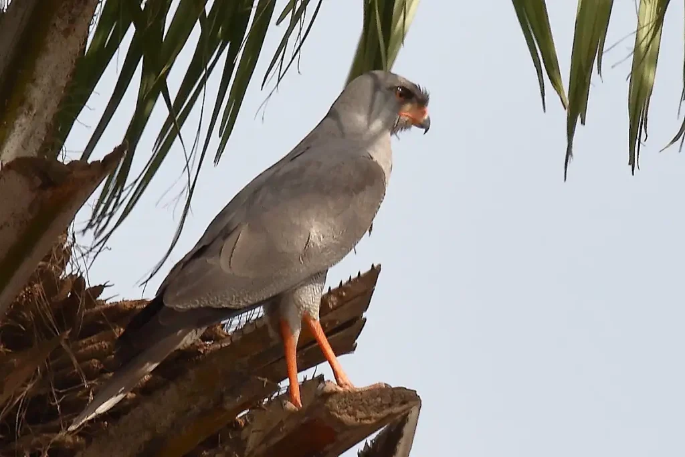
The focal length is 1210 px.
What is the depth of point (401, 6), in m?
1.063
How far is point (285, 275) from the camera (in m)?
1.048
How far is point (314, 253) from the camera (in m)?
1.063
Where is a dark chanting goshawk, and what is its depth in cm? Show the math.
Pixel: (277, 237)
Edges: (72, 429), (420, 89)
Apparent size = √((420 - 72)² + (429 - 89)²) = 487 px
Actual size ≈ 43.0 cm
Distance from the camera = focal length · actual size / apparent size = 1210 · 43.0 / 487 = 106.8 cm
